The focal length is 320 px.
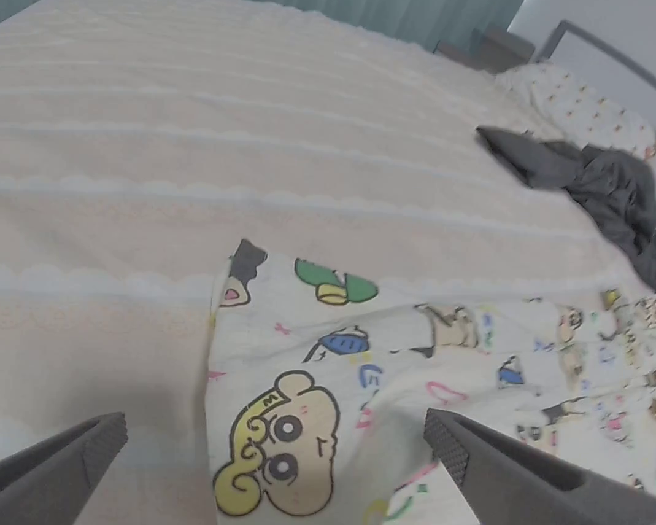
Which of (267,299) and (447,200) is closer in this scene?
(267,299)

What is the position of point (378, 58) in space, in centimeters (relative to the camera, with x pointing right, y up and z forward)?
(13.0, 46.3, 65.6)

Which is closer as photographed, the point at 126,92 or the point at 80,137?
the point at 80,137

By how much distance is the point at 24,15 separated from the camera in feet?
1.127

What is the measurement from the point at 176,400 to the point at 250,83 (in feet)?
1.154

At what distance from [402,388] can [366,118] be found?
345 mm

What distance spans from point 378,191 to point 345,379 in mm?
198

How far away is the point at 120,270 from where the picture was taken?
0.143 m

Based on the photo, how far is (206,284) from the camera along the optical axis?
158 millimetres

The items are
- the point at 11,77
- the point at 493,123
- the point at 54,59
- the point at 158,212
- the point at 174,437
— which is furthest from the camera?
the point at 493,123

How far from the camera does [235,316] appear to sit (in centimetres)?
13.7

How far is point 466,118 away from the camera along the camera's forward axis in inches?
22.01

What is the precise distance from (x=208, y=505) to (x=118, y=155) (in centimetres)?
22.6

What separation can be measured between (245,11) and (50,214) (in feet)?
2.533

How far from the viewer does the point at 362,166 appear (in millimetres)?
294

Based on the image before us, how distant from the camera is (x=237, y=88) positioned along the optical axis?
1.050 feet

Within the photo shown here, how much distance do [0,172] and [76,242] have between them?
100mm

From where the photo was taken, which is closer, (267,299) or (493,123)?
(267,299)

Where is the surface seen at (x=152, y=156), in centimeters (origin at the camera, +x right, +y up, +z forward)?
(-12.7, 7.9, 20.5)

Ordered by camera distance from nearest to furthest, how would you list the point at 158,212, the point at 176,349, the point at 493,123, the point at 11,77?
1. the point at 176,349
2. the point at 158,212
3. the point at 11,77
4. the point at 493,123

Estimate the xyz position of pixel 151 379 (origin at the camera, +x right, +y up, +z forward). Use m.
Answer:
(-0.075, -0.051, 0.119)

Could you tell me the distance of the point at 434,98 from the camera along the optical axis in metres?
0.569

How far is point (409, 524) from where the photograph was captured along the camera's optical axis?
0.335 feet
